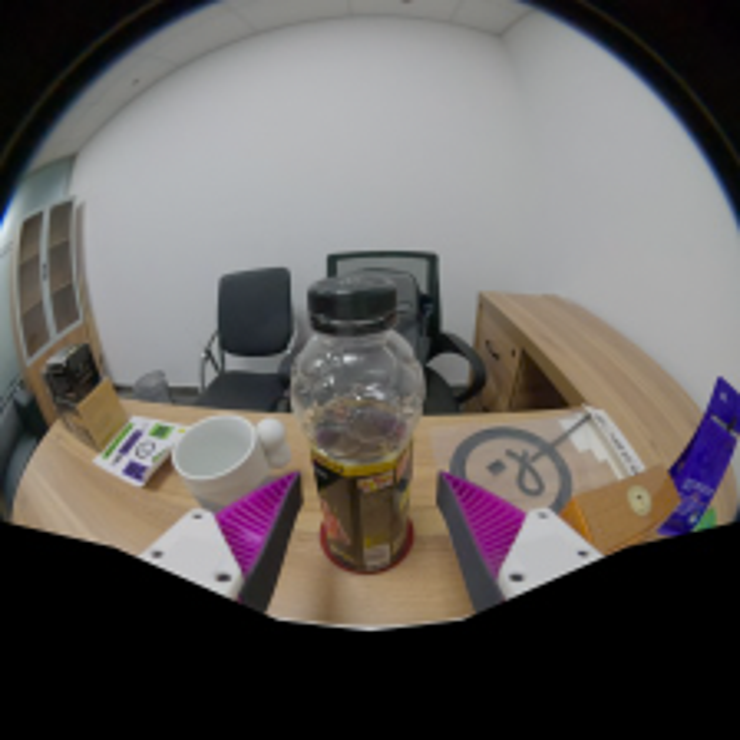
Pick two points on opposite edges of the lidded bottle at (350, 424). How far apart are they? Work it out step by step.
True size ≈ 5.6 cm
Edges: (302, 424), (414, 424)
Size in pixels = 414 - 302 = 112 px
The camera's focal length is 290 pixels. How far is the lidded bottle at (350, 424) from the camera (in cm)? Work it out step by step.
Distance from the camera = focal length · true size / size in pixels = 290 · 5.6 / 112 = 14.5 cm
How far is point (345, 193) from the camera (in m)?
1.197
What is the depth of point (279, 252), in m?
1.344
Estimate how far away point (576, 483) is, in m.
0.258
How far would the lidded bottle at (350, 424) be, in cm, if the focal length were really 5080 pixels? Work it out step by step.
Distance from the camera = focal length · true size / size in pixels = 5080 · 5.6 / 112 = 254.0 cm
